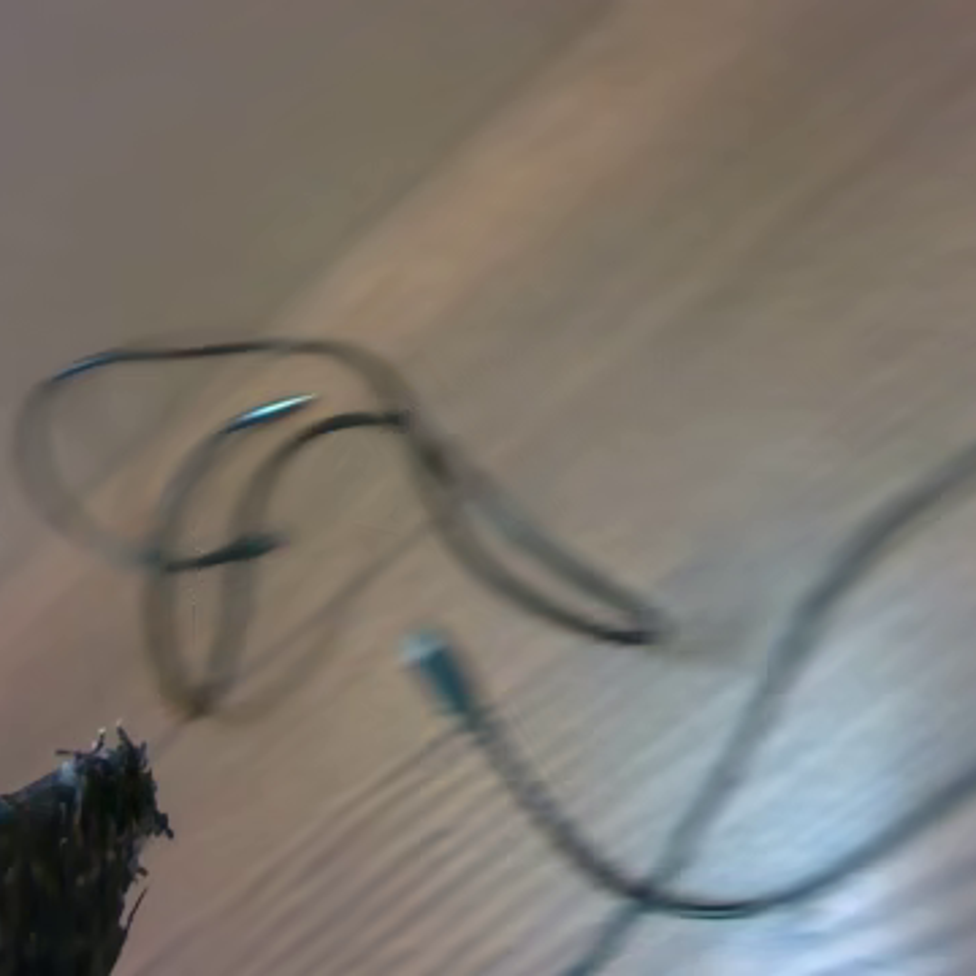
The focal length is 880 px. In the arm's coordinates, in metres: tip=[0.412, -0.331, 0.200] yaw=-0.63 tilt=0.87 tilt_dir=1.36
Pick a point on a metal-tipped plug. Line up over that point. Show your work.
Metal-tipped plug: pixel (427, 652)
Spot straight below the gripper: (875, 802)
Error right in the image ~ -0.174 m
Error up in the image ~ 0.057 m
Image right, in the arm's axes = (cos(yaw), sin(yaw)) = (cos(-0.63), sin(-0.63)) = (0.808, -0.589)
Image up, in the arm's axes = (-sin(yaw), cos(yaw)) = (0.589, 0.808)
Move = error right * image right + error up * image up = -0.174 * (0.808, -0.589) + 0.057 * (0.589, 0.808) = (-0.107, 0.149) m
Goal = tip + move = (0.412, -0.331) + (-0.107, 0.149) = (0.305, -0.182) m
Distance to move = sqrt((-0.107)**2 + 0.149**2) = 0.183 m
Lined up before moving (within 0.02 m)? 0.183 >= 0.02, so no
